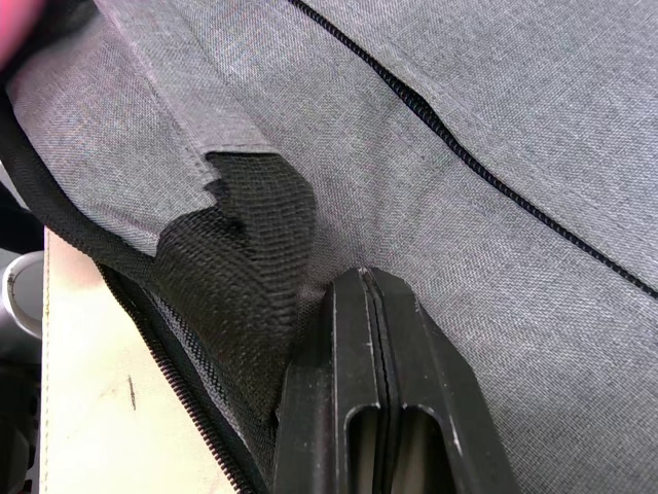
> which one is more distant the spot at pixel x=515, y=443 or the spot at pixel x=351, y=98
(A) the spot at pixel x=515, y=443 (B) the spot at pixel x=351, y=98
(B)
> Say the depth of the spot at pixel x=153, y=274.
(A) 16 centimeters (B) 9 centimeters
(B)
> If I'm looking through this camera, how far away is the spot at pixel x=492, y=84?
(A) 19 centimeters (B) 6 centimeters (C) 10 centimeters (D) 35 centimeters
(C)
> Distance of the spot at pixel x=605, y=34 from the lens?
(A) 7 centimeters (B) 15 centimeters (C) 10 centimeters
(C)
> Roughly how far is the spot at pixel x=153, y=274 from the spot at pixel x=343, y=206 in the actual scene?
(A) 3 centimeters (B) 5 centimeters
(B)
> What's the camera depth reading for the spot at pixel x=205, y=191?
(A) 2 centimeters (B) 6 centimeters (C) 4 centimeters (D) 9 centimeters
(D)
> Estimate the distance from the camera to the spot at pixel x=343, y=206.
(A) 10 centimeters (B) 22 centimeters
(A)
